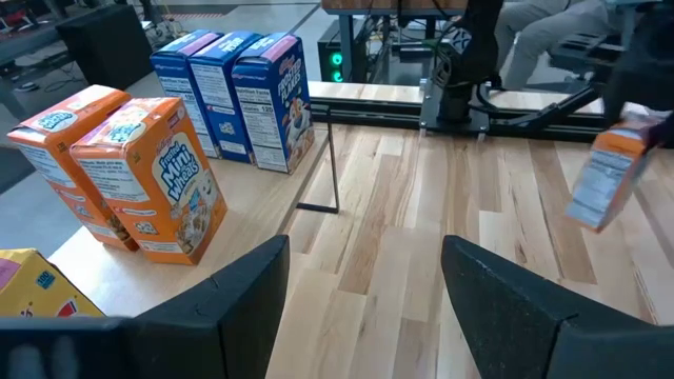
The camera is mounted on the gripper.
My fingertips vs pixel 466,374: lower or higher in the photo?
Higher.
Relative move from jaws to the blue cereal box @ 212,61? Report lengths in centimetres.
12.7 left / 6.2 up / 23.6 forward
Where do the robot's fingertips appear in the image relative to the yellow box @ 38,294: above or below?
Above.
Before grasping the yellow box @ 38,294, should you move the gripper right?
No.
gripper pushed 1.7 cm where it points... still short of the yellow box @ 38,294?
Yes.
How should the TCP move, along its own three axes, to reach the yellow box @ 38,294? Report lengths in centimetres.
14.7 left / 4.1 down / 3.1 forward
